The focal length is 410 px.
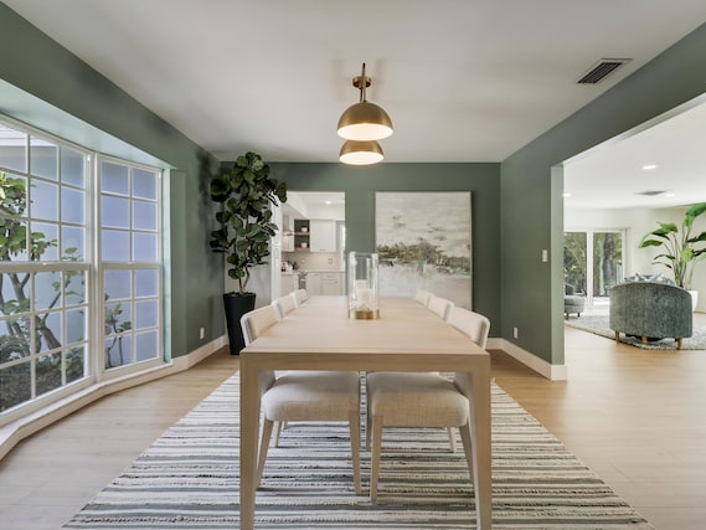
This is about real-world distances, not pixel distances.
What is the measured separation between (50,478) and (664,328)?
6.24 metres

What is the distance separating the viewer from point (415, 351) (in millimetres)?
1568

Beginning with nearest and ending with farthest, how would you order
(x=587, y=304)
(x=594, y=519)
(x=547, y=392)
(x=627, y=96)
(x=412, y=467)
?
(x=594, y=519)
(x=412, y=467)
(x=627, y=96)
(x=547, y=392)
(x=587, y=304)

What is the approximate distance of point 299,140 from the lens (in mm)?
4202

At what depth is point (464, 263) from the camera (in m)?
5.11

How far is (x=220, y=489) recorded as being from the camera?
195 centimetres

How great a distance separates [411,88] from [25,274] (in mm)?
2886

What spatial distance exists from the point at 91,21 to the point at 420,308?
253 centimetres

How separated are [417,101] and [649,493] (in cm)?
279

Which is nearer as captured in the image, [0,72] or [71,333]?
[0,72]

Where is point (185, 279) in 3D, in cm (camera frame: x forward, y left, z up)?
(419, 171, -15)

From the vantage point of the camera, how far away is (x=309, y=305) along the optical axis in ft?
9.88

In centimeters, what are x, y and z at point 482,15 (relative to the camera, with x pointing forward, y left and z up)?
(204, -65, 125)

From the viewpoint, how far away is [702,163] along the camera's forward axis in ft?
16.7

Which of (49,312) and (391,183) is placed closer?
(49,312)

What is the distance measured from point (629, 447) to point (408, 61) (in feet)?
8.75

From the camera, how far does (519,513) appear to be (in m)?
1.77

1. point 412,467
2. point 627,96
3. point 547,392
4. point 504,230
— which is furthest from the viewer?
point 504,230

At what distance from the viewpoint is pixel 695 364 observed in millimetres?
4334

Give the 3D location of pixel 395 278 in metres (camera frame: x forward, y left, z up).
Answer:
(5.17, -0.54, -0.17)

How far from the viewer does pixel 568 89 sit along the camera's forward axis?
116 inches

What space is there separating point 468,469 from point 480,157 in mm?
3736

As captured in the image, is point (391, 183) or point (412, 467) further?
point (391, 183)
